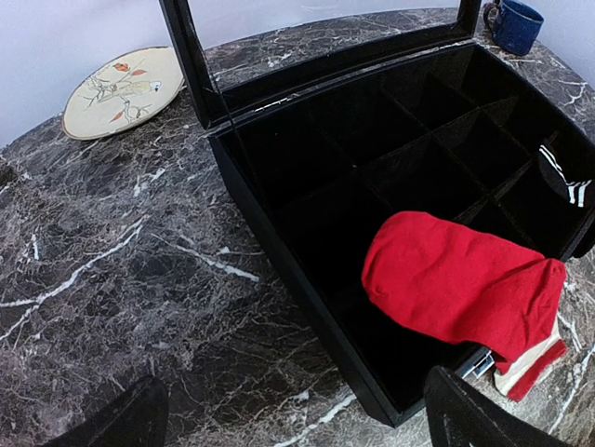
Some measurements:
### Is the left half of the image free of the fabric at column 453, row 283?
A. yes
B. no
A

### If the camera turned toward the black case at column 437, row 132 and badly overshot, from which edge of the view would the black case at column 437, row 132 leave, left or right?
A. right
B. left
B

